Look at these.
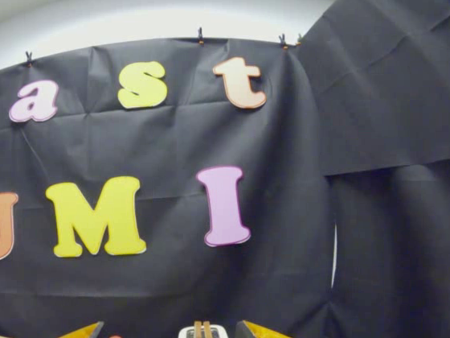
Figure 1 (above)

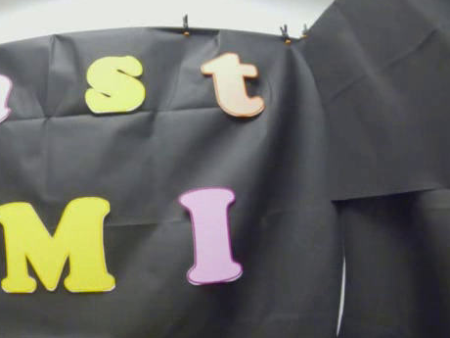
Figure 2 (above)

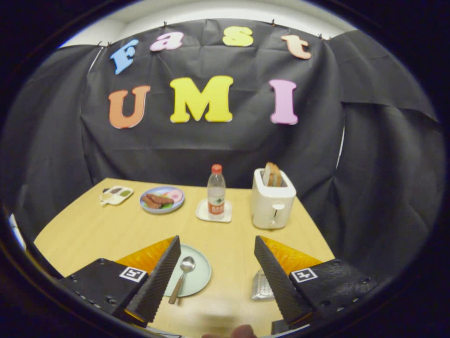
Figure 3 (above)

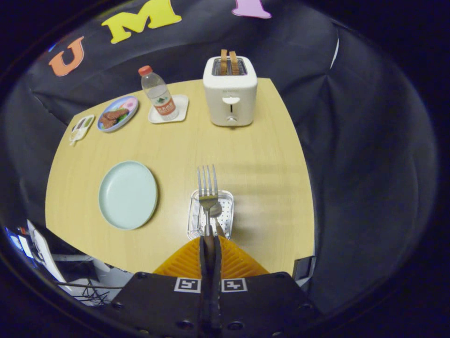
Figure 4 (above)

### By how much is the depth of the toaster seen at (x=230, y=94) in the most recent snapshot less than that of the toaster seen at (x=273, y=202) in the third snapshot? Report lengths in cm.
12.8

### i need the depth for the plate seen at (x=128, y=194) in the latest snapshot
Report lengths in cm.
34.3

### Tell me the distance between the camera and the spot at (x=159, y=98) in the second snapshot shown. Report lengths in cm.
100.2

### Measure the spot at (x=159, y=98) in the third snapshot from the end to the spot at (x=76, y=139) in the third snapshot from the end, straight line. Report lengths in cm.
31.0

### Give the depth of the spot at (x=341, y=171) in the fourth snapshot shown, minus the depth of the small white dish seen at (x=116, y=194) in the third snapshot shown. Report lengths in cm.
-8.3

